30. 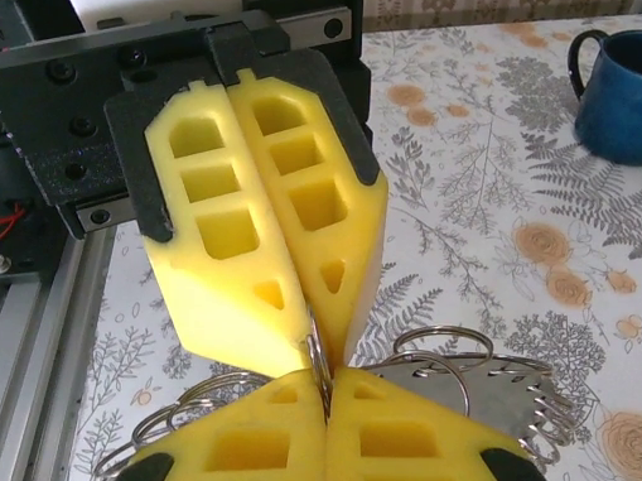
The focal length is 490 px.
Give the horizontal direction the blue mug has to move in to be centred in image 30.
Left
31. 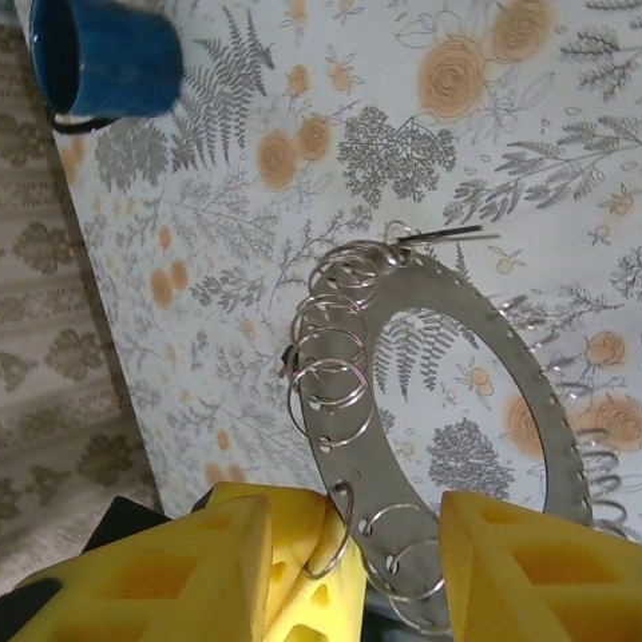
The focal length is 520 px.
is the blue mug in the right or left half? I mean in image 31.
Left
